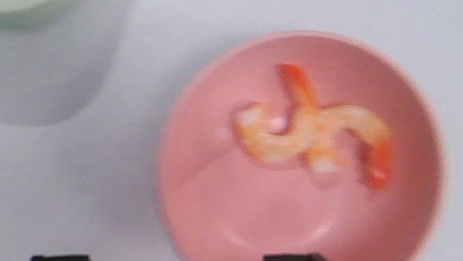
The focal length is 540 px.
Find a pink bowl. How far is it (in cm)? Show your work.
Location: (195, 228)
Edges: (157, 180), (441, 152)
Span in the image = √((441 − 157)² + (180 − 152)²) = 285 px
Real span ≈ 13.7 cm
Depth = focal length × real span / span in the image = 540 × 13.7 / 285 = 26.0 cm
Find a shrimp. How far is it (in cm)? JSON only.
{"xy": [315, 132], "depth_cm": 29.5}
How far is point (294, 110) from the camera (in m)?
0.296
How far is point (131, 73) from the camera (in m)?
0.322
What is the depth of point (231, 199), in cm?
29.5
